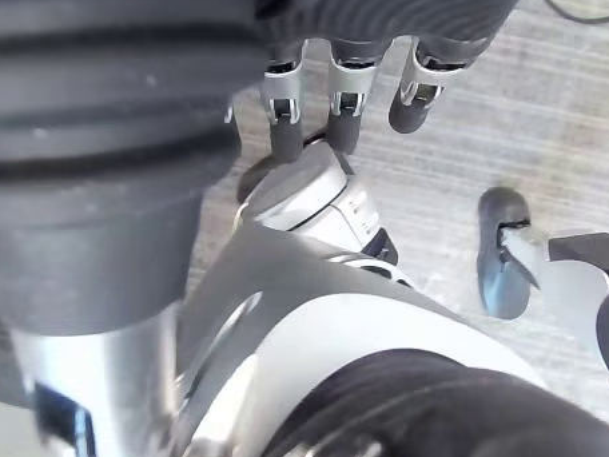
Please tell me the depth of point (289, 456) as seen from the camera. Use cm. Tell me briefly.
Around 7.9 centimeters.
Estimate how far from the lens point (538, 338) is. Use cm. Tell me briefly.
Looks like 64.0 centimeters.
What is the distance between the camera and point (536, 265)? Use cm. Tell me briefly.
About 46.4 centimeters.
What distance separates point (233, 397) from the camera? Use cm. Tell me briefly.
9.0 centimeters, roughly.
